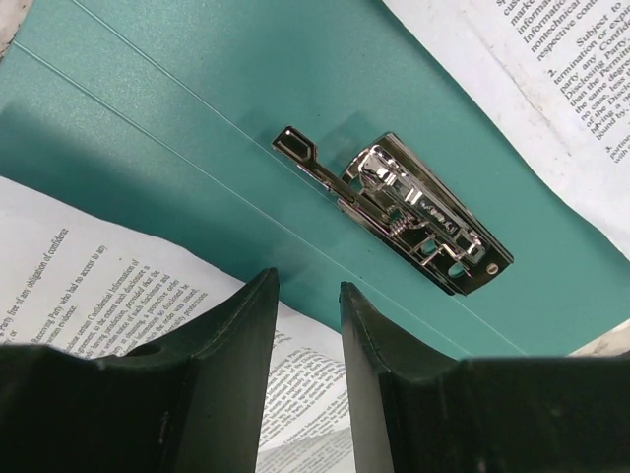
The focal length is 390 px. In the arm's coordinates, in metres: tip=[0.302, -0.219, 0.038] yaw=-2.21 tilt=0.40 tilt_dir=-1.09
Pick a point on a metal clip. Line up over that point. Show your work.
Metal clip: pixel (386, 189)
Spot straight below the gripper: (293, 259)
Error right in the picture: about 0.036 m
Error up in the picture: about 0.034 m
Picture right, in the arm's axes = (cos(yaw), sin(yaw)) = (cos(-2.21), sin(-2.21)) = (-0.597, -0.803)
Picture up, in the arm's axes = (-sin(yaw), cos(yaw)) = (0.803, -0.597)
Move = error right * picture right + error up * picture up = 0.036 * (-0.597, -0.803) + 0.034 * (0.803, -0.597) = (0.006, -0.049) m
Target = tip + move = (0.302, -0.219) + (0.006, -0.049) = (0.308, -0.268) m
Distance to move = sqrt(0.006^2 + (-0.049)^2) = 0.049 m
Already lined up (within 0.02 m)? 0.049 >= 0.02, so no
